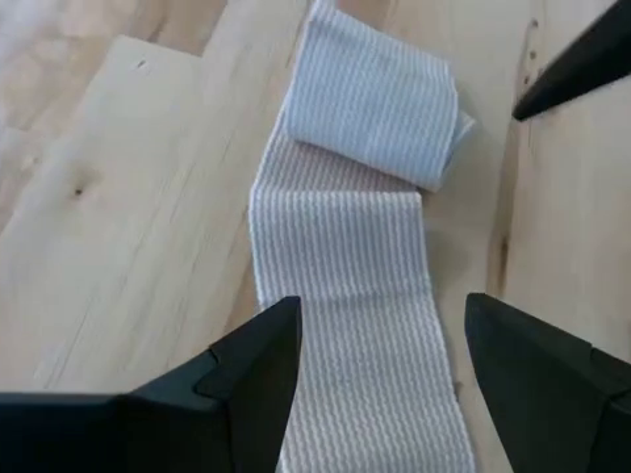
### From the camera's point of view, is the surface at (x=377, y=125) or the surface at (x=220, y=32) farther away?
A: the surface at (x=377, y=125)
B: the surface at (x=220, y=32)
B: the surface at (x=220, y=32)

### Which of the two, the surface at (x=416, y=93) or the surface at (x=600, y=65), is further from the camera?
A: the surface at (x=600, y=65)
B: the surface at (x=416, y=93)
B: the surface at (x=416, y=93)

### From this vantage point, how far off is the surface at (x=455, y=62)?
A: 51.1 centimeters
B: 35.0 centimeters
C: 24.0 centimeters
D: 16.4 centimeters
C: 24.0 centimeters

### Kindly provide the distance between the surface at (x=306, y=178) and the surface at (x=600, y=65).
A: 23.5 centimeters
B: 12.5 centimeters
B: 12.5 centimeters

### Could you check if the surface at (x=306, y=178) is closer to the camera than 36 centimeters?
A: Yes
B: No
A: Yes

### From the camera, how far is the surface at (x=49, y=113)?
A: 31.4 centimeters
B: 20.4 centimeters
B: 20.4 centimeters

